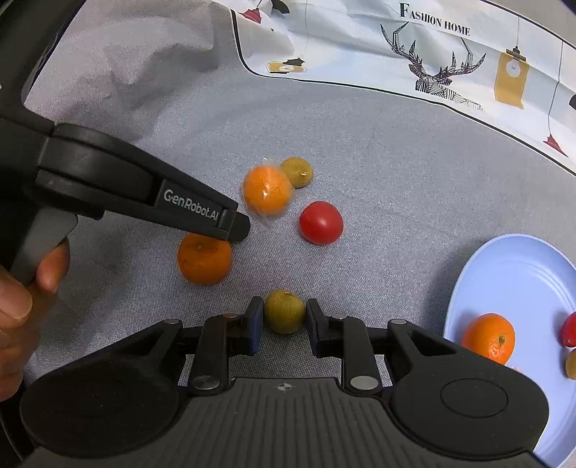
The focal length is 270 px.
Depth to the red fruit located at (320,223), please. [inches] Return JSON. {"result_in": 7}
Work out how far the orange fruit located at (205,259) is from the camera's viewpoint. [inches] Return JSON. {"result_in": 7}
